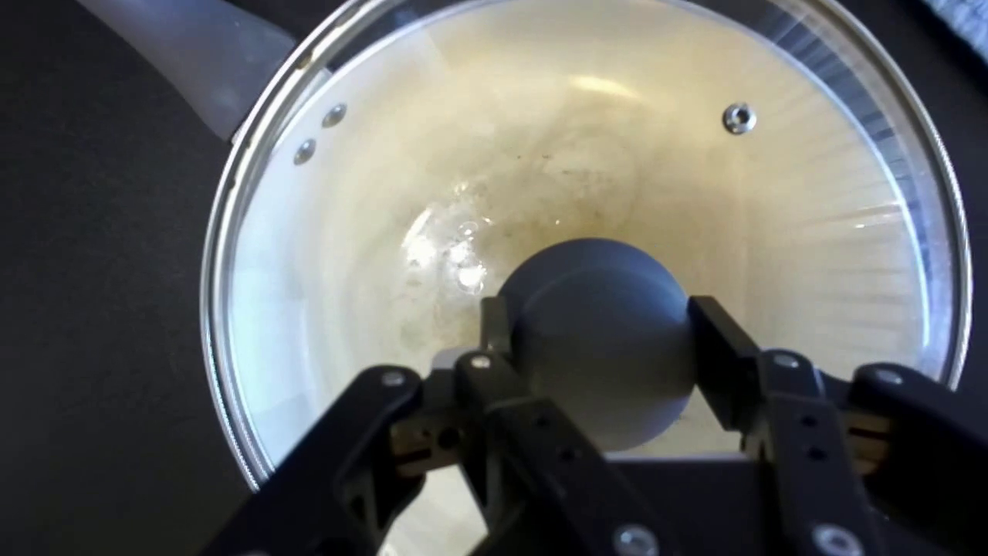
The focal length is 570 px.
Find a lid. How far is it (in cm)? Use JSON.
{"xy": [701, 130], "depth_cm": 23.6}
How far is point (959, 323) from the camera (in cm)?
20.5
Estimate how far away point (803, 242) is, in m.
0.230
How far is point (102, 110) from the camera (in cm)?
27.9
